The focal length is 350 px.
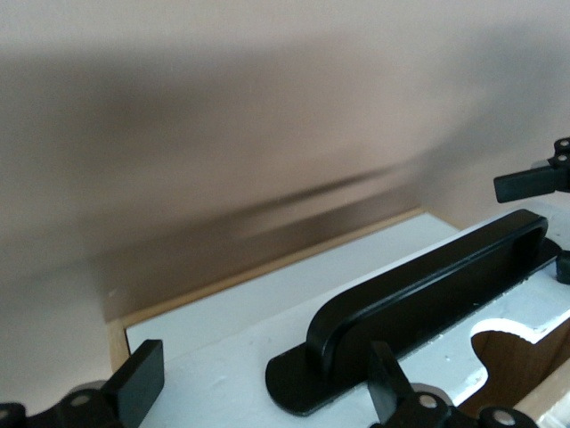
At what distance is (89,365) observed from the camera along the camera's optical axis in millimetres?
264

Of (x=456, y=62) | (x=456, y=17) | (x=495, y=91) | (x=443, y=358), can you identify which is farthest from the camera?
(x=495, y=91)

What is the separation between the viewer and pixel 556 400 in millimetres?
201

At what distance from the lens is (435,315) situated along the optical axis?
17.7 centimetres

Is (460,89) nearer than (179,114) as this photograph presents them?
No

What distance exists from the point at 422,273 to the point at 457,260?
2.3 cm

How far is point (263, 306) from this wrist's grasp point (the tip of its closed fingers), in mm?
121

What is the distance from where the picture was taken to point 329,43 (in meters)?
0.24

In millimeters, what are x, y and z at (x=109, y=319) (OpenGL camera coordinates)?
(-132, -76, -255)

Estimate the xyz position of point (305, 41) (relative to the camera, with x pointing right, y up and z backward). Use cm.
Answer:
(1.2, 12.0, -23.5)

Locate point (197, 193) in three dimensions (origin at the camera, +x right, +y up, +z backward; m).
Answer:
(-0.064, 0.018, -0.246)

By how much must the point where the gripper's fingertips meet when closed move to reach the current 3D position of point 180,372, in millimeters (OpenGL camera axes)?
(-38, -7, 10)

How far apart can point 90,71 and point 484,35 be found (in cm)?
33.8

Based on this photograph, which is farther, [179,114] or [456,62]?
[456,62]

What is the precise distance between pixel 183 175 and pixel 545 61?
0.43 metres

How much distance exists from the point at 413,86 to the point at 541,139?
0.30 m

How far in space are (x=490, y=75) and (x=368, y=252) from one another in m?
0.23

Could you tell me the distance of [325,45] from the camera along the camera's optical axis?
0.24 meters

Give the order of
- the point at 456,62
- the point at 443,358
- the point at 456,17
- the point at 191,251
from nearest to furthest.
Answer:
1. the point at 443,358
2. the point at 191,251
3. the point at 456,17
4. the point at 456,62

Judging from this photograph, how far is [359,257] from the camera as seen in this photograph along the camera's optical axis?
0.34m

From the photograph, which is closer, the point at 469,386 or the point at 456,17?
the point at 469,386

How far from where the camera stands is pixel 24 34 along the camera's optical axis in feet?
0.53

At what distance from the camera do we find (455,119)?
0.36m

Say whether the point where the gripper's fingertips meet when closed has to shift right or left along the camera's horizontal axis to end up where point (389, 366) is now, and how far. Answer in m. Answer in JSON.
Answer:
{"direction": "right", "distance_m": 0.047}

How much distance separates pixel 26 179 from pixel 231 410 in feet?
0.53

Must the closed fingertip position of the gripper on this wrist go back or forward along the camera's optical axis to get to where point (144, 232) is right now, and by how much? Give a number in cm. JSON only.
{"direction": "forward", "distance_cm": 7.4}

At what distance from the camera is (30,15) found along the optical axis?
159mm
